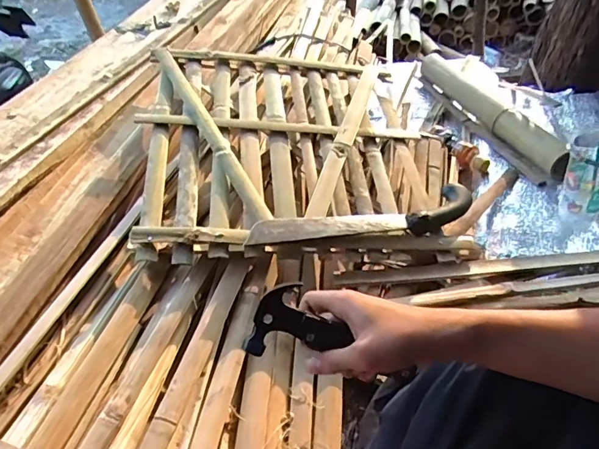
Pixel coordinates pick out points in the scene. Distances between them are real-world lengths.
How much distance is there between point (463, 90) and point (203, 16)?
0.727m

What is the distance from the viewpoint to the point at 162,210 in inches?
26.94

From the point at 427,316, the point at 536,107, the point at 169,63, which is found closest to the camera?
the point at 427,316

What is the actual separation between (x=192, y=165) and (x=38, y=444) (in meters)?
0.419

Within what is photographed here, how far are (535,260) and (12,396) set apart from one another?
2.374 ft

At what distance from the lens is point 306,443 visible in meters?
0.544

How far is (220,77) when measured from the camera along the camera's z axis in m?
0.892

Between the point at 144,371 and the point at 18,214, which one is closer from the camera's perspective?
the point at 144,371

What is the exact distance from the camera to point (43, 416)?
501mm

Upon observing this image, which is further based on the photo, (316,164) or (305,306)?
(316,164)

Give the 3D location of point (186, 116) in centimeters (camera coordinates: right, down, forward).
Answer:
(-18.9, -18.1, 78.4)

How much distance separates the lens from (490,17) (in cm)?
255.6

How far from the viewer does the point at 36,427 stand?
0.487 meters

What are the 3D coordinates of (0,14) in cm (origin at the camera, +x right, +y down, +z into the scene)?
(-137.1, -96.5, 214.4)

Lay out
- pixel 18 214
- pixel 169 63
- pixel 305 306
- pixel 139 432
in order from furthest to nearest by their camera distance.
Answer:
pixel 169 63, pixel 18 214, pixel 139 432, pixel 305 306

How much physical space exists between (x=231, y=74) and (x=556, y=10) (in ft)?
2.604

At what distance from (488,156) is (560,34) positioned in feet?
1.181

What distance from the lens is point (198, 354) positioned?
0.566m

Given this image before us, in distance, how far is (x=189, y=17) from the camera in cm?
120.1

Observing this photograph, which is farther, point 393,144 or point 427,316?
point 393,144

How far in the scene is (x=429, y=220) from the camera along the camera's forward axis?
2.300ft

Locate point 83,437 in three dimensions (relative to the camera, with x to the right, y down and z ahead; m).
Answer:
(-0.228, 0.224, 0.493)

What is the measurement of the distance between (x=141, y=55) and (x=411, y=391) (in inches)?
38.11
